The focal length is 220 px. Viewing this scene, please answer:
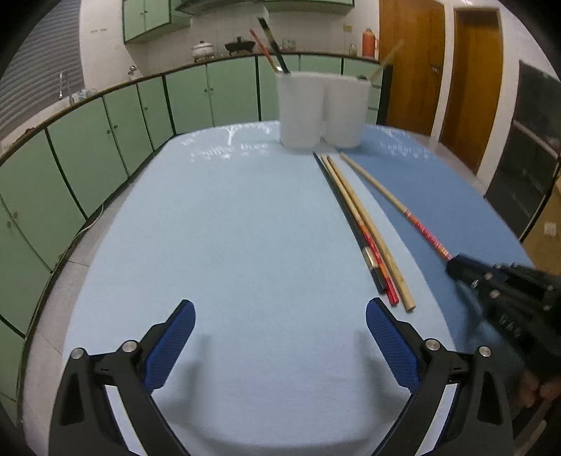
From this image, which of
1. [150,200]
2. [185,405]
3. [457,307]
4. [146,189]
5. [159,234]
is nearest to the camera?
[185,405]

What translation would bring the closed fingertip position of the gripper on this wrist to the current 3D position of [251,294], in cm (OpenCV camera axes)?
(-2.1, 0.5, 2.0)

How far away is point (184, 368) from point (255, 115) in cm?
208.6

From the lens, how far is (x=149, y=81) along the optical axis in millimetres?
1263

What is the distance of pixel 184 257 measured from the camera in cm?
17.4

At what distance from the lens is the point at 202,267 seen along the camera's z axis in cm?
16.7

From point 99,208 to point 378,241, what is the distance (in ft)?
5.281

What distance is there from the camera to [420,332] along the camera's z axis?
0.120 metres

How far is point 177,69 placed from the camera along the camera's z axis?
1.385 m

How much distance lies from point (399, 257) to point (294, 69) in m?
1.924

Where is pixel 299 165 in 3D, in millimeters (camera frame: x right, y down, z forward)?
(27, -100, 281)

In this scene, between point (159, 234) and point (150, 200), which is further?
point (150, 200)

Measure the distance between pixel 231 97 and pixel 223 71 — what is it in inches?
11.06

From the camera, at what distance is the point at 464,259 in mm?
136

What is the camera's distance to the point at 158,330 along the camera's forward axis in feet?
0.250

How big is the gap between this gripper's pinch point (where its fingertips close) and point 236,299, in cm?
3.6

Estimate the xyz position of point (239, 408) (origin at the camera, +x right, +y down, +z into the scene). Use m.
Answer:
(-0.024, 0.099, 0.095)

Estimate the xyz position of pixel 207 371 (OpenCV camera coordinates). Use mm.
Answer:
(-45, 83, 111)

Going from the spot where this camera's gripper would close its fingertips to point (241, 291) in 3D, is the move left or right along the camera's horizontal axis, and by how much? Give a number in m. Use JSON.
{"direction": "left", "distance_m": 0.028}

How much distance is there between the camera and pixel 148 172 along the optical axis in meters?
0.298

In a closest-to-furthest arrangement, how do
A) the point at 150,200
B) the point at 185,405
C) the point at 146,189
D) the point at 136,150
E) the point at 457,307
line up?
the point at 185,405, the point at 457,307, the point at 150,200, the point at 146,189, the point at 136,150

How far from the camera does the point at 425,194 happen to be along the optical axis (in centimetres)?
23.9

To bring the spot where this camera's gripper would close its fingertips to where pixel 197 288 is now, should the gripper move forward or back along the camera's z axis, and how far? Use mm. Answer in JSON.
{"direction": "forward", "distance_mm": 23}

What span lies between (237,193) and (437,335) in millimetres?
240

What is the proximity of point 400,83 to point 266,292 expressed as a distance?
9.158ft

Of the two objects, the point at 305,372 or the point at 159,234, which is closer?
the point at 305,372

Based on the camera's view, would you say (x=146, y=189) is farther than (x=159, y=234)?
Yes
